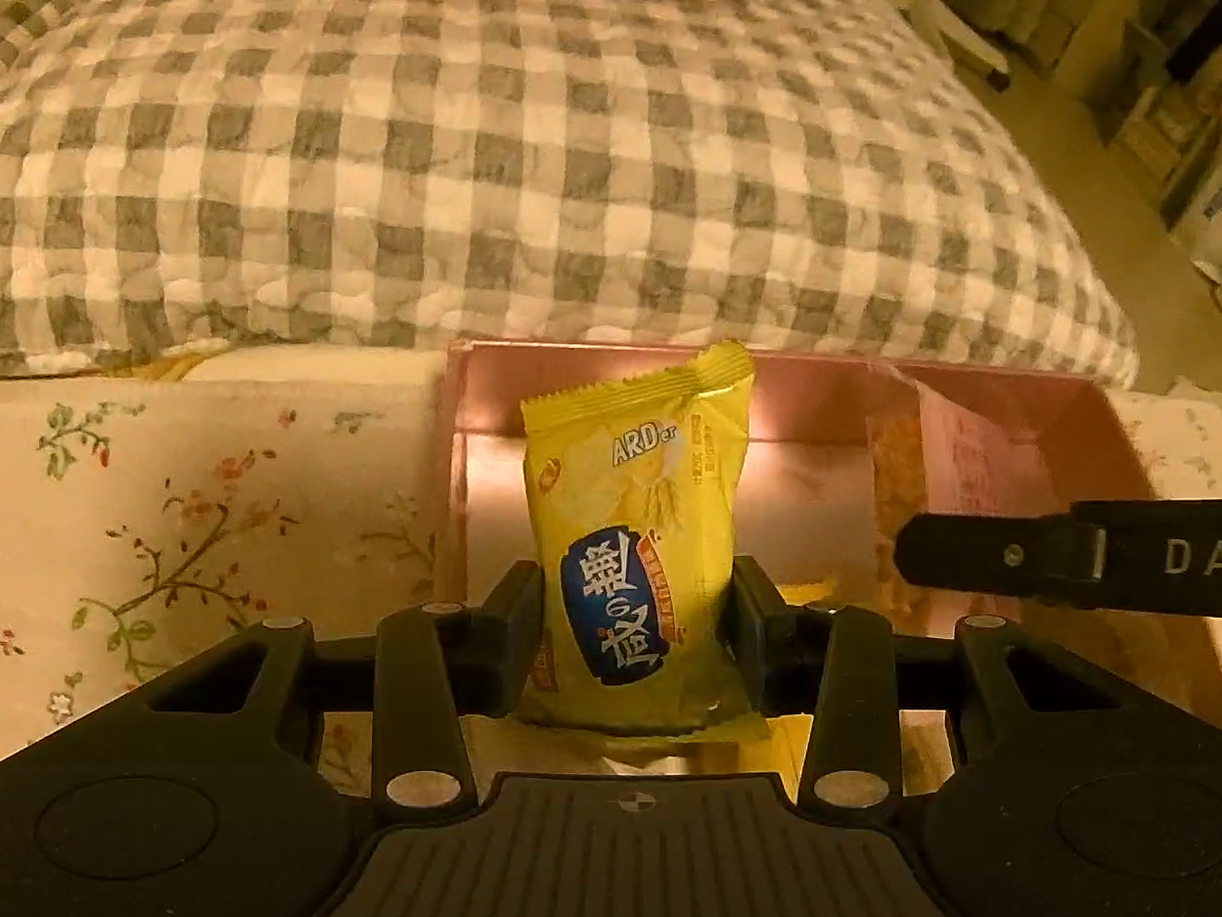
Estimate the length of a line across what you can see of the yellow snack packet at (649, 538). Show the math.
Real size ≈ 3.7 cm
Endpoints: (535, 537), (732, 539)
Size in pixels = √((732 - 535)² + (539 - 537)²) = 197 px
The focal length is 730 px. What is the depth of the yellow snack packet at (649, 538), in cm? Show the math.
Distance = focal length · real size / size in pixels = 730 · 3.7 / 197 = 13.7 cm
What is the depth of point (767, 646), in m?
0.102
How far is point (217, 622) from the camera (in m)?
0.173
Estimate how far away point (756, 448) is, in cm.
25.4
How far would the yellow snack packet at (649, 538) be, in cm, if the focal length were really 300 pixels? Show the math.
Distance = focal length · real size / size in pixels = 300 · 3.7 / 197 = 5.6 cm
